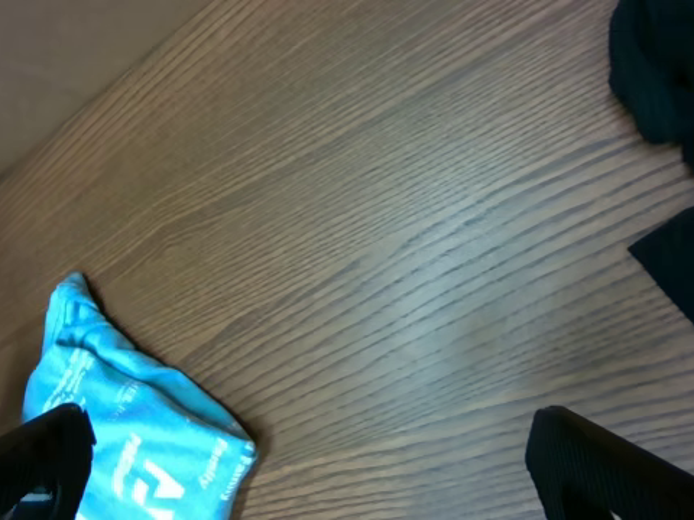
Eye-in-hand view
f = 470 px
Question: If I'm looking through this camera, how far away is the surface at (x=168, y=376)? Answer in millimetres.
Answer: around 380 millimetres

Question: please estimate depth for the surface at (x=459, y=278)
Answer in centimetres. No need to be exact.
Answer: around 32 centimetres

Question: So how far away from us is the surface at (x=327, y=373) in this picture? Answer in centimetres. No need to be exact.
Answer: around 35 centimetres

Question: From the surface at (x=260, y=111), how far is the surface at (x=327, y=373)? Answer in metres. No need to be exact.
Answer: around 0.21 metres

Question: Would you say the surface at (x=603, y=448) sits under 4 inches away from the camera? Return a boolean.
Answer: true

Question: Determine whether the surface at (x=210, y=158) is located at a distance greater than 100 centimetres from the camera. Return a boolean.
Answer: false

